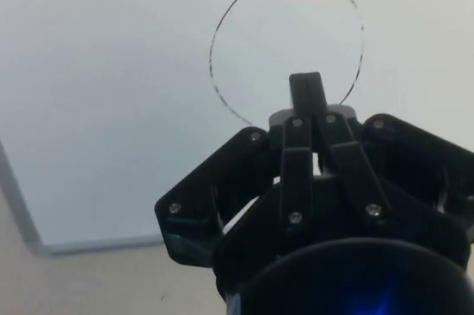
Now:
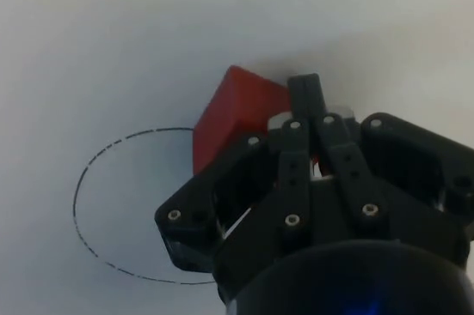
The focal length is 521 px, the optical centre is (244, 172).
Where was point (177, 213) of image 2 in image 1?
moved
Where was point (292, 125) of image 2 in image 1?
moved
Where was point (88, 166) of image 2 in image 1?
out of view
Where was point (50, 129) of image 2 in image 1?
out of view
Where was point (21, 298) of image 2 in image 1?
[132, 102]
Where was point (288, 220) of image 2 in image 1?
moved
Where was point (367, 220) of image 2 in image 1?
moved
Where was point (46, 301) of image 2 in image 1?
[148, 112]
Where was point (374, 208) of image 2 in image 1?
moved
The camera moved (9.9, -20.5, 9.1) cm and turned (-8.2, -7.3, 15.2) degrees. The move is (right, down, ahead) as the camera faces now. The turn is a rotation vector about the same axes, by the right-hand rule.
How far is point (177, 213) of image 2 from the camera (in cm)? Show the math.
Match in image 1: it moved, so can't triangulate
Estimated depth ≈ 16.5 cm
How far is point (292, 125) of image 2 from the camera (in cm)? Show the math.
Match in image 1: it moved, so can't triangulate
Estimated depth ≈ 18.7 cm
